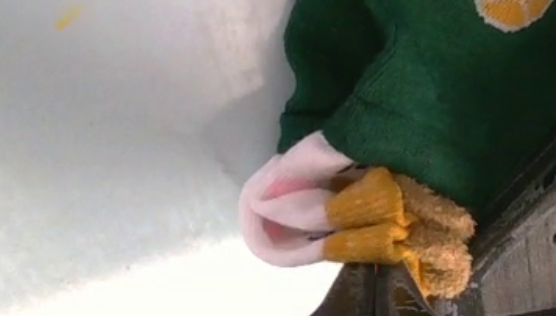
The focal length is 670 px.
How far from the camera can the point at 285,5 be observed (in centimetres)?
13.5

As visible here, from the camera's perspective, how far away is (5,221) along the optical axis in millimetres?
135

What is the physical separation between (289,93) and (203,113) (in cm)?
1.8

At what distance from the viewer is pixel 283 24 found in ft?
0.45

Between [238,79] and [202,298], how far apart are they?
0.05 m

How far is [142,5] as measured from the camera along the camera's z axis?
126 millimetres

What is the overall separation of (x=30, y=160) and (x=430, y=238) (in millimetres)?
77

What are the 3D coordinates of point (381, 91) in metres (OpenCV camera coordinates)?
(0.020, -0.013, 0.127)

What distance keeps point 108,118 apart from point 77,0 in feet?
0.07

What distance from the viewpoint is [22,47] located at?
0.12 metres

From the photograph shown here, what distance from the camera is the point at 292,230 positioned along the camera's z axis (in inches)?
5.35

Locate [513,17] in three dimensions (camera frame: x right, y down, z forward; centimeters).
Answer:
(4.7, -2.8, 12.8)

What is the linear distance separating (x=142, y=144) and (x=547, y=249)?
0.288 ft

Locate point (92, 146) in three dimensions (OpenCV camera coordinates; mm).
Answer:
(-34, -2, 134)

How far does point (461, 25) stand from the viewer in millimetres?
127

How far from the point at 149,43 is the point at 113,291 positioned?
5.5 centimetres

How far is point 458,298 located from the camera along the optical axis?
148 millimetres

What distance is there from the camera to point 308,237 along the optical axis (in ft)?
0.44
